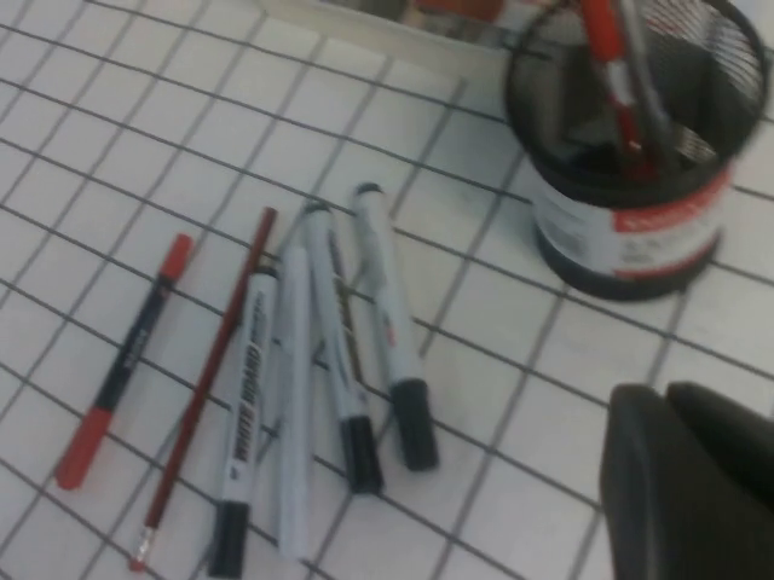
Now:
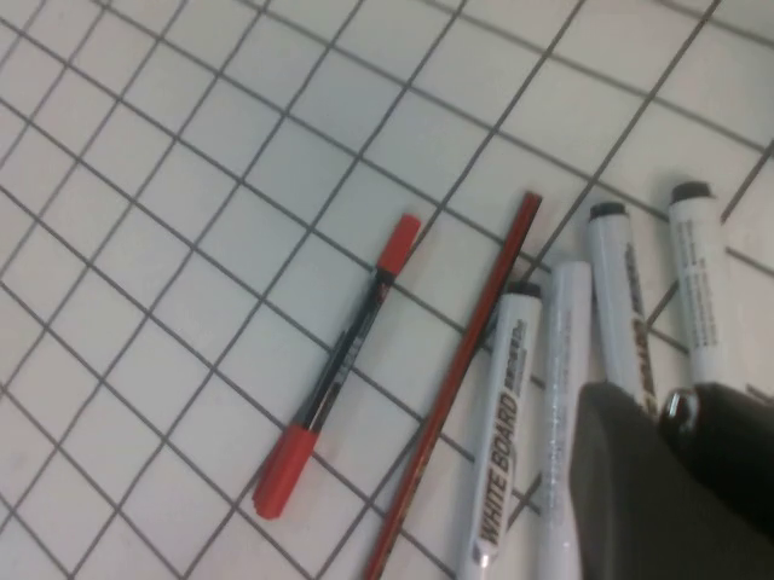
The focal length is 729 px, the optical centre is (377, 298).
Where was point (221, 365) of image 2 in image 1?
[32, 377]
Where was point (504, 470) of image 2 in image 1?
[252, 404]
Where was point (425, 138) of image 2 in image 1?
[195, 182]
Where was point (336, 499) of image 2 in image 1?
[126, 466]
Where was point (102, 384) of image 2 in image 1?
out of view
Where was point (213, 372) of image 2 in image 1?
[25, 384]
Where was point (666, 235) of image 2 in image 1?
[357, 226]
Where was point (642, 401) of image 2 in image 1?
[343, 335]
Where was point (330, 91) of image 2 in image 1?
[124, 157]
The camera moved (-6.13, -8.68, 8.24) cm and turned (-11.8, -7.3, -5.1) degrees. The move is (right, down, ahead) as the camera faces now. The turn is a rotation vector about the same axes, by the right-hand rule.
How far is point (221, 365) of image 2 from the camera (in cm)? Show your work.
Same point in image 1: (32, 377)
Lens distortion: small
With the camera's turn undone = (32, 377) rotated by (11.8, 7.3, 5.1) degrees = (140, 201)
Shift in y = 201 - 365 = -164 px
Pixels from centre = 201 - 298 = -97 px
Depth = (focal length * move down - pixels from centre * move ahead) / shift = (729 * (-8.68) - (-97) * 8.24) / (-164) = (-6327.72 - (-799.28)) / (-164) = -5528.44 / (-164) = 33.7 cm
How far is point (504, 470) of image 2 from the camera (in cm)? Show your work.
Same point in image 1: (252, 404)
Lens distortion: small
With the camera's turn undone = (252, 404) rotated by (11.8, 7.3, 5.1) degrees = (345, 245)
Shift in y = 245 - 470 = -225 px
Pixels from centre = 245 - 298 = -53 px
Depth = (focal length * move down - pixels from centre * move ahead) / shift = (729 * (-8.68) - (-53) * 8.24) / (-225) = (-6327.72 - (-436.72)) / (-225) = -5891 / (-225) = 26.2 cm
